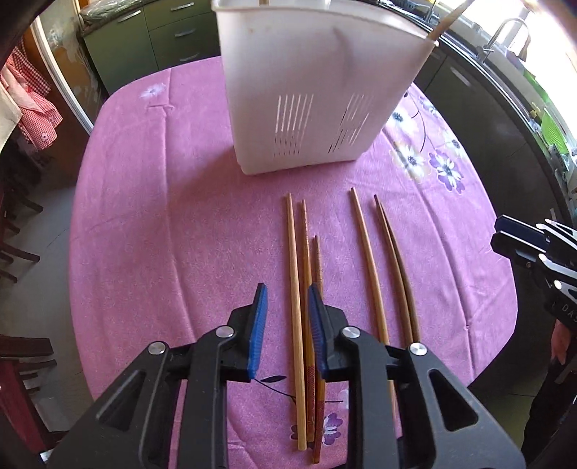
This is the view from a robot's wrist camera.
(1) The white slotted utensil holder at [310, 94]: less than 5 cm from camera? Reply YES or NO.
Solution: NO
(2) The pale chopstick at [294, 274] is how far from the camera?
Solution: 18.1 cm
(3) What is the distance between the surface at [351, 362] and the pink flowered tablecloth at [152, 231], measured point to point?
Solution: 19.4 cm
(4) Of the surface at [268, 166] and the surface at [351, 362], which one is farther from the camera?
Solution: the surface at [268, 166]
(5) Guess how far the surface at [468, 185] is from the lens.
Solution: 24.6 cm
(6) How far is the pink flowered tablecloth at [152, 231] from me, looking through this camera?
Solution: 18.1 cm
